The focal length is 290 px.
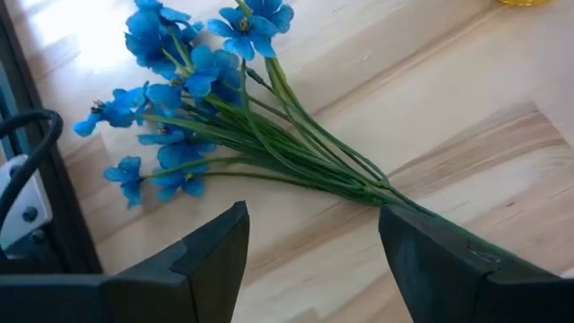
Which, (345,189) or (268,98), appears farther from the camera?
(268,98)

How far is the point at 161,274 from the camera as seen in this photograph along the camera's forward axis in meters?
0.057

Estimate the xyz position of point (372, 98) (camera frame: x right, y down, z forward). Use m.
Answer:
(0.052, -0.041, 0.180)

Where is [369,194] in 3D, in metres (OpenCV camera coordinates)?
(0.045, 0.017, 0.164)

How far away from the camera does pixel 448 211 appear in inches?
6.39

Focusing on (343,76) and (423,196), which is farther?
(343,76)

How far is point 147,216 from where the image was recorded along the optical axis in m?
0.195

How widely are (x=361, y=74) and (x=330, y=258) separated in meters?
0.115

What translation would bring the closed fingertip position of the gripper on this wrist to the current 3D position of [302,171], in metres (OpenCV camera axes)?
(-0.003, -0.015, 0.059)

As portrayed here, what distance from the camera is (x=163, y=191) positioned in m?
0.187

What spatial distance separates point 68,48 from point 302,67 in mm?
191

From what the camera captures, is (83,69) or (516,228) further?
(83,69)

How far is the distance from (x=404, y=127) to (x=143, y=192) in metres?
0.175

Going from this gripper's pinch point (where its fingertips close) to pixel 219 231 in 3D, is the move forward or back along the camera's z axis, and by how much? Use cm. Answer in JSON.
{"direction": "back", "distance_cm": 3.0}

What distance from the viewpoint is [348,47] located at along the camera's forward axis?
0.618ft

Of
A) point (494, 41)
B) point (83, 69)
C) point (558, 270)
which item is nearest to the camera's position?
point (558, 270)

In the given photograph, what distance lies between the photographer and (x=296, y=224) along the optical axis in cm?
17.6

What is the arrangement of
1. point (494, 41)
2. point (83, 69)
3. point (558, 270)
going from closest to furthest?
1. point (558, 270)
2. point (494, 41)
3. point (83, 69)

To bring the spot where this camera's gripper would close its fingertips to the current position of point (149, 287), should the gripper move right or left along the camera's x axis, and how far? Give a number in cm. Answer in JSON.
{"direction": "left", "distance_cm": 3.2}

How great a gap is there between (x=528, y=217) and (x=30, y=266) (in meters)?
0.267

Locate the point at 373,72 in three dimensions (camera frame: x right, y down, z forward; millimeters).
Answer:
(53, -58, 183)

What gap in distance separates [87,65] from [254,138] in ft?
0.518

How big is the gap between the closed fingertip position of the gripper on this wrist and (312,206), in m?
0.067

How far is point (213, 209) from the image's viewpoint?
18.7 centimetres

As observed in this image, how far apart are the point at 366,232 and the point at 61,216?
0.655 feet

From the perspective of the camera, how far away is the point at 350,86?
0.184 m

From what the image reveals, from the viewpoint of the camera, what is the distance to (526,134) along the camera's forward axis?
161mm
